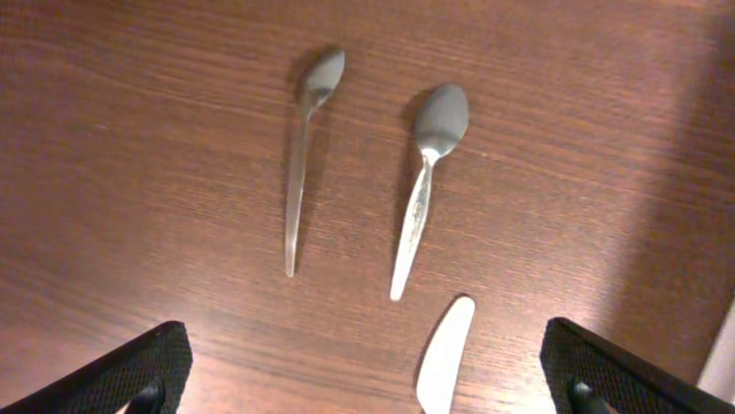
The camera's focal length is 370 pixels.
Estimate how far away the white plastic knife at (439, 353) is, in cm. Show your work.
Real span ~ 2.3 cm
Opposite edges: (426, 350), (460, 358)
Span in the image = sqrt((460 - 426)**2 + (358 - 350)**2) = 35 px
Depth = focal length * real span / span in the image = 370 * 2.3 / 35 = 24.3 cm
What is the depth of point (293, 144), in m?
0.224
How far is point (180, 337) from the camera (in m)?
0.092
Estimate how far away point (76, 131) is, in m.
0.235
